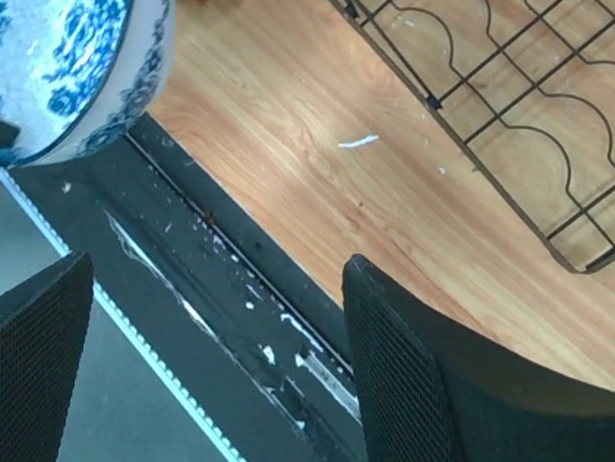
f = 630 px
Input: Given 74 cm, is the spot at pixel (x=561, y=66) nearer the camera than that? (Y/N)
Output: Y
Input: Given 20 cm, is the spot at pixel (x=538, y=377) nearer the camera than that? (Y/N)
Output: Y
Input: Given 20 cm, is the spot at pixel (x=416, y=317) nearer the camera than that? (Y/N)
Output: Y
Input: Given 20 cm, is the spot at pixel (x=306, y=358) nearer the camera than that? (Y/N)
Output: N
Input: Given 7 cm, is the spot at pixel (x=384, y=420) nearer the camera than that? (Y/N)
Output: N
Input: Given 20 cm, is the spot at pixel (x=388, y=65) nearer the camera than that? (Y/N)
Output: N
